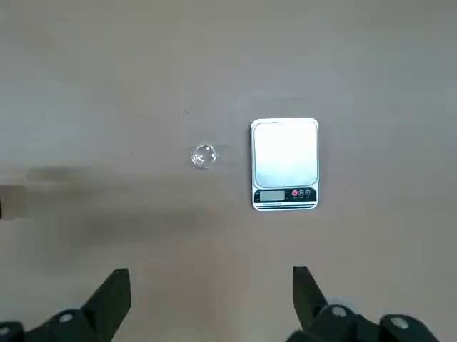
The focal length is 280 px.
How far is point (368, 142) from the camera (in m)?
0.622
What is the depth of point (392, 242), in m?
0.647
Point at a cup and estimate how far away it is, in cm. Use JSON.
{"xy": [203, 156], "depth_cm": 62.5}
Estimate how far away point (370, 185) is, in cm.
63.2
